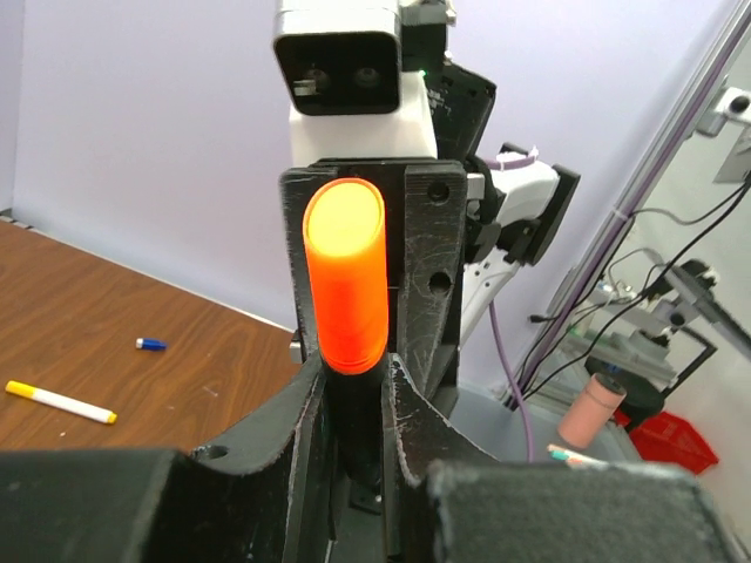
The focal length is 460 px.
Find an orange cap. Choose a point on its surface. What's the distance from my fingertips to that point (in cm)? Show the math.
Where the fingertips would meet: at (357, 361), depth ≈ 14.8 cm
Orange cap: at (345, 214), depth ≈ 8.8 cm
Forward = object depth - fingertip depth = 8.8 - 14.8 = -6.0 cm
Right of the fingertips ≈ 0.1 cm
Down from the fingertips ≈ -3.8 cm
Total distance = √(forward² + right² + down²) = √((-6.0)² + 0.1² + (-3.8)²) = 7.1 cm
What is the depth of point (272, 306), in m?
0.910
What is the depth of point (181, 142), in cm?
80.1
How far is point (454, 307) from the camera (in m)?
0.188
